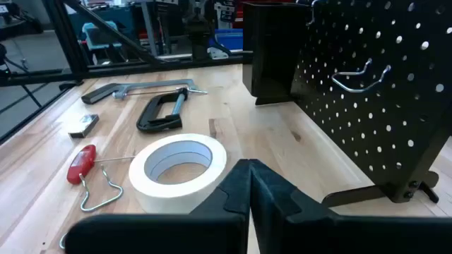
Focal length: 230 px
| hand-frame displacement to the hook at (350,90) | Right by 13.7 centimeters, up by 0.2 centimeters, forward by 17.4 centimeters |
